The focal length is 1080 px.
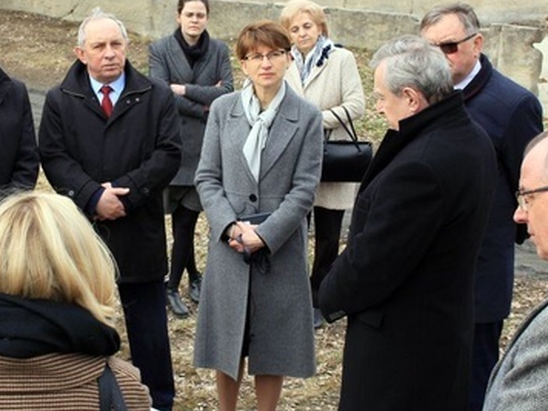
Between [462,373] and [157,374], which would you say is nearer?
[462,373]

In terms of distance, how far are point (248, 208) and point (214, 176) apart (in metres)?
0.25

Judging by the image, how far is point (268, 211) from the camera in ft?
14.7

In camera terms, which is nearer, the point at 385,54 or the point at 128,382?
the point at 128,382

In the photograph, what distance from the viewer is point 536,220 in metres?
2.44

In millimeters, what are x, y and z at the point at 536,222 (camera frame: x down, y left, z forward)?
(35, -575, 2446)

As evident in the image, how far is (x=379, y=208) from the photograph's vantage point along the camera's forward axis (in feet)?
11.3

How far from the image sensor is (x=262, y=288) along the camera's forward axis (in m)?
4.43

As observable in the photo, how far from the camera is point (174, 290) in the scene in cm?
625

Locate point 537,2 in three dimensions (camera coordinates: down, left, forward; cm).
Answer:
(-432, -558, 2332)

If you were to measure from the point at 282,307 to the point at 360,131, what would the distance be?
5.98m

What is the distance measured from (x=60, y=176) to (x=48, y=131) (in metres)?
0.23

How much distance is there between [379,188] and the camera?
3.49 m

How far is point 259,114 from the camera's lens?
457cm

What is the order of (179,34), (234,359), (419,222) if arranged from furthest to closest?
(179,34) > (234,359) > (419,222)

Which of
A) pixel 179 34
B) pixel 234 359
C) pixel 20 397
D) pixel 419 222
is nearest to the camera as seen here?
pixel 20 397

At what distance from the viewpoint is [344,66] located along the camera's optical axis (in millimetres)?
5785

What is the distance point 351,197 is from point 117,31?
165 cm

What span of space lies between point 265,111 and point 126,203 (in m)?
0.74

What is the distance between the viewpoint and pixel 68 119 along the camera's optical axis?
4811 mm

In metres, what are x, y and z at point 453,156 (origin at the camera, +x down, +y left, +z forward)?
(-0.16, -0.56, 3.45)

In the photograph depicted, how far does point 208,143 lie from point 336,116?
1.22 metres
